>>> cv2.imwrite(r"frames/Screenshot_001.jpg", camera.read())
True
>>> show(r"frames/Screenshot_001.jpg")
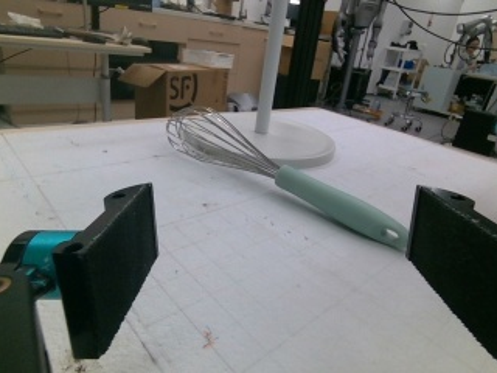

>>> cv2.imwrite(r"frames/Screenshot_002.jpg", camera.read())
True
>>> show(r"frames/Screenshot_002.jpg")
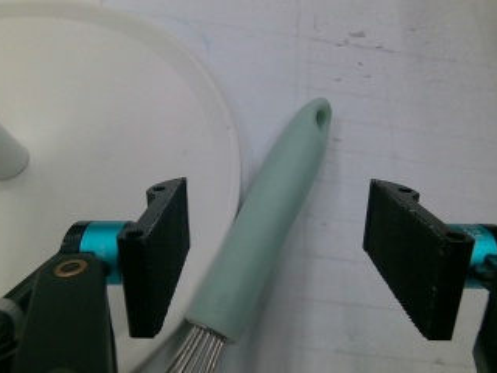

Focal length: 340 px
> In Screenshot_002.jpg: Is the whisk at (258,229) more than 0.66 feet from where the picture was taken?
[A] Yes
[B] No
[B] No
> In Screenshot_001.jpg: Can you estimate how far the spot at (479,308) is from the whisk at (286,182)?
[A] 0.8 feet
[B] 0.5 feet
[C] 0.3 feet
[A] 0.8 feet
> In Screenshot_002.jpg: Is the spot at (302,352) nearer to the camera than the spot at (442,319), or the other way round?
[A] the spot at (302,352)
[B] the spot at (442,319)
[B] the spot at (442,319)
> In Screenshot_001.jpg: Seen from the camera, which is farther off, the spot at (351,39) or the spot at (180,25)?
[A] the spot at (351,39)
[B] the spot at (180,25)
[A] the spot at (351,39)
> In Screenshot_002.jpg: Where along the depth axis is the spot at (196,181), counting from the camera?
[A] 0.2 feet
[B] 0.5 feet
[B] 0.5 feet
